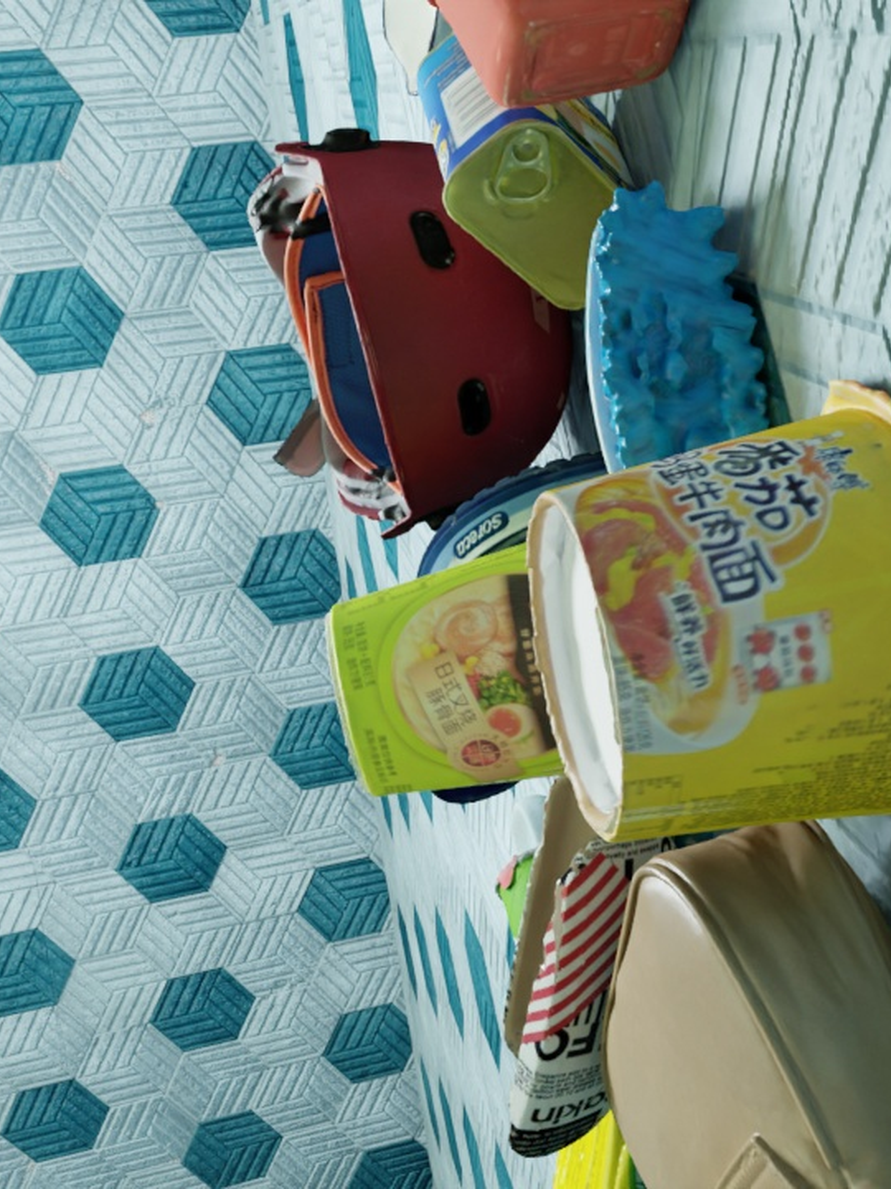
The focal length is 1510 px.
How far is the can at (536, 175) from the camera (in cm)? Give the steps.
Edge pixels: (445, 40), (580, 309)
Actual size ≈ 12.8 cm
Apparent size = √((580 - 445)² + (309 - 40)²) = 301 px
Distance = focal length × actual size / apparent size = 1510 × 12.8 / 301 = 64.2 cm
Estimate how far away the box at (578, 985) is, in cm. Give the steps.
Edge pixels: (603, 838), (530, 1157)
Actual size ≈ 14.0 cm
Apparent size = √((603 - 530)² + (1157 - 838)²) = 327 px
Distance = focal length × actual size / apparent size = 1510 × 14.0 / 327 = 64.6 cm
